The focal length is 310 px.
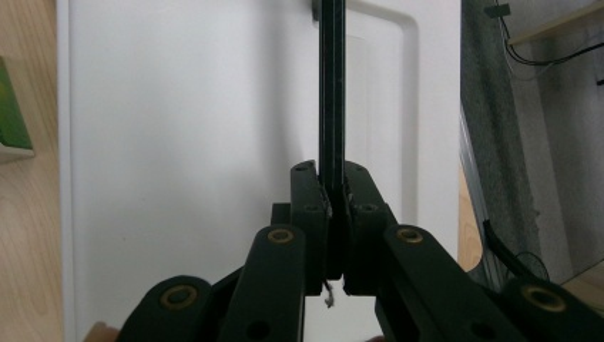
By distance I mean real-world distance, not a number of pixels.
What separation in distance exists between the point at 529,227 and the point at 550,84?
0.64 m

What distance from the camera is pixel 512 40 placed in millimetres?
1262

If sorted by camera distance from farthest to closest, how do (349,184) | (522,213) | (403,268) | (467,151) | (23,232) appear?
(522,213) > (467,151) > (23,232) > (349,184) > (403,268)

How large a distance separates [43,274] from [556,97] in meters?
1.80

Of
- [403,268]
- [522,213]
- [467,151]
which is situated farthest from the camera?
[522,213]

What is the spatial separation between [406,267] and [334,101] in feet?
0.17

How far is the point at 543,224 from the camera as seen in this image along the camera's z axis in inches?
53.41

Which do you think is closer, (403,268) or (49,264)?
(403,268)

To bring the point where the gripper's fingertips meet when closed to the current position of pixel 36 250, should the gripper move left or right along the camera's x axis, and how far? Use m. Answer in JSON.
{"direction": "left", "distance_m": 0.234}

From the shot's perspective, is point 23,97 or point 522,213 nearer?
point 23,97

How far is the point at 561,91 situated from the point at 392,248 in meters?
1.79

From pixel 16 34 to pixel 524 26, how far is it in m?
1.66

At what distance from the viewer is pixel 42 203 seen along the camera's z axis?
0.859 feet

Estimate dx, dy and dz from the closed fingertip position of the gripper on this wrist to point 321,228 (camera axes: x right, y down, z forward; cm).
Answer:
(-0.4, 0.8, -3.3)

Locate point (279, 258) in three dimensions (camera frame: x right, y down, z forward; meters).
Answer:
(-0.004, 0.018, 0.064)

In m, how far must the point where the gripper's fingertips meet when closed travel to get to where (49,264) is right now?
0.28

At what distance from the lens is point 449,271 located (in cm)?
6.1

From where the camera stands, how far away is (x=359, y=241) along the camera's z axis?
0.08m

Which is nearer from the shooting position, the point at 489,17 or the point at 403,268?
the point at 403,268

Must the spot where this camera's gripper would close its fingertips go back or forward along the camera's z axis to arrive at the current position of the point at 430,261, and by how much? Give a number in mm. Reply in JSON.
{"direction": "back", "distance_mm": 49}

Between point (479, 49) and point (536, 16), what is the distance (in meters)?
0.37

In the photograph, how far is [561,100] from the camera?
1386mm

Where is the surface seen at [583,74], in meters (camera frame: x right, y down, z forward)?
(1.309, -0.445, 1.429)

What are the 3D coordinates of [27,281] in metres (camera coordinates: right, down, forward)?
(-0.230, 0.093, 0.259)

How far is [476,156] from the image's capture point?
4.009 ft

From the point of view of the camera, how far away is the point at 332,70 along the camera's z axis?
0.311 feet

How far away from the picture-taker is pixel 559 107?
137.9cm
